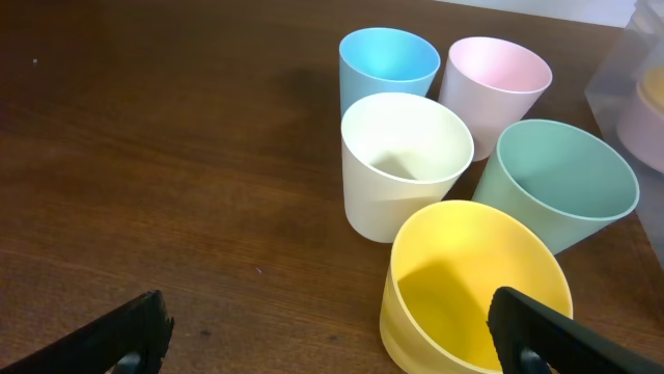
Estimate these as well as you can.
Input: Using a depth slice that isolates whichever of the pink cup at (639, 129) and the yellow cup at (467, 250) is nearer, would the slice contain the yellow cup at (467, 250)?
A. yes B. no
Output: A
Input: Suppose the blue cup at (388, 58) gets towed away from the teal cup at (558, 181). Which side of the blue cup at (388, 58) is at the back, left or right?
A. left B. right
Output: B
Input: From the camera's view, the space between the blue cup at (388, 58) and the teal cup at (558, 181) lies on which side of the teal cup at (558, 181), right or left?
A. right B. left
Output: B
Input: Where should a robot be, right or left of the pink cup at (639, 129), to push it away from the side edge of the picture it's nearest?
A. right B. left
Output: A
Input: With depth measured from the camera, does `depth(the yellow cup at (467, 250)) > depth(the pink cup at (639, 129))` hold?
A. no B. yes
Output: A
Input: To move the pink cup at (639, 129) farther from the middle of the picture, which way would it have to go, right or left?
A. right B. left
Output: A
